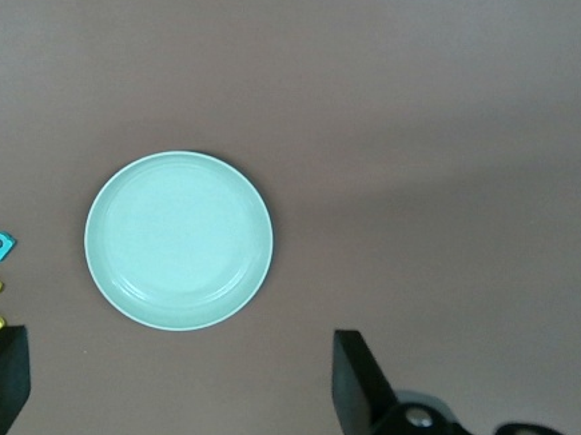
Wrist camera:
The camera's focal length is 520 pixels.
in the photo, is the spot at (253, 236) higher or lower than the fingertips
Higher
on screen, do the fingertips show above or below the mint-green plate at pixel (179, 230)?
Below
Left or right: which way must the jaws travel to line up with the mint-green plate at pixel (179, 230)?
Left
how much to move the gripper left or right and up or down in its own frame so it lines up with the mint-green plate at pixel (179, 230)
Left by 29 mm; down by 70 mm
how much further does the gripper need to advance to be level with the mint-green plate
396 mm
